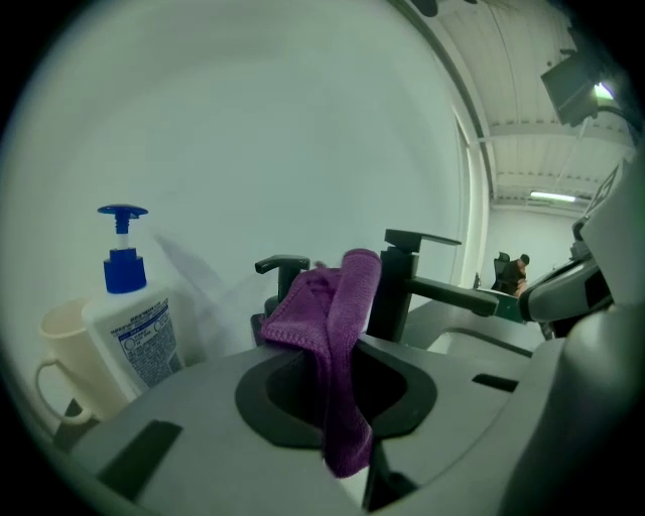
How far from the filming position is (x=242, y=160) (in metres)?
0.128

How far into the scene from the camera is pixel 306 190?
0.174 meters

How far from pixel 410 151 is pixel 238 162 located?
0.360 metres

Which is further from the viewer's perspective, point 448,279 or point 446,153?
point 448,279

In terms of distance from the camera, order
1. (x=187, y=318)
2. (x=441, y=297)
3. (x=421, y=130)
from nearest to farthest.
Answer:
(x=187, y=318), (x=441, y=297), (x=421, y=130)

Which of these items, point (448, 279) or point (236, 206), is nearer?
point (236, 206)

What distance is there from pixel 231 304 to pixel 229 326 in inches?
1.05

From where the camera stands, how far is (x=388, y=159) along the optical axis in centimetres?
24.5

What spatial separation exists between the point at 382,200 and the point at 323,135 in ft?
0.475

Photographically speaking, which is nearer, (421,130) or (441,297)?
(441,297)

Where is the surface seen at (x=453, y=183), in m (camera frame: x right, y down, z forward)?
(0.525, -0.306, 0.479)

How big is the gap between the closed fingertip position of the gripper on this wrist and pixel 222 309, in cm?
12.2

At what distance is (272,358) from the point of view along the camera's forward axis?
0.223 ft

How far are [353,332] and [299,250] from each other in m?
0.121

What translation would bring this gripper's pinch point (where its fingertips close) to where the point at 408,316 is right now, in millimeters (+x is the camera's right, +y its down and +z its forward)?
(207, 98, 240)

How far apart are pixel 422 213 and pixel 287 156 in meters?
0.347

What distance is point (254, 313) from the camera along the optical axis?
0.525ft

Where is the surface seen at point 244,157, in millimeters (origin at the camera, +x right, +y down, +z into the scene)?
(-83, -103, 129)

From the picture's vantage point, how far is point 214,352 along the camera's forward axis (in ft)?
0.453

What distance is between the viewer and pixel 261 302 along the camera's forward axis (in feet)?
0.536

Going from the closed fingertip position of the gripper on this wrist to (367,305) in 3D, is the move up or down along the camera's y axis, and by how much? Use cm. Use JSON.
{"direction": "up", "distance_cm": 2.3}

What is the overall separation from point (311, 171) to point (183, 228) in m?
0.153

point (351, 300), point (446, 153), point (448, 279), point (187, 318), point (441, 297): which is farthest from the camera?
point (448, 279)

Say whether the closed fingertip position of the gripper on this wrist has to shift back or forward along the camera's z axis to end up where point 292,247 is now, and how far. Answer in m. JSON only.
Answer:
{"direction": "forward", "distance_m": 0.067}

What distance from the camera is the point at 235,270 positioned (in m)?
0.144

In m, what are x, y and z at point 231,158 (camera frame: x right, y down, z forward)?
(-0.093, -0.100, 0.122)

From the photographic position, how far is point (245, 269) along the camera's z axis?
150mm
